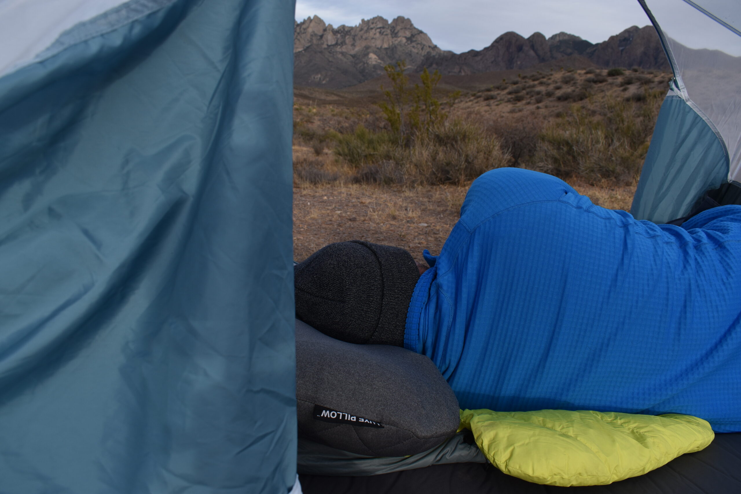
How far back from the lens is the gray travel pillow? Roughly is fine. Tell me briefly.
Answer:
85 centimeters or so.
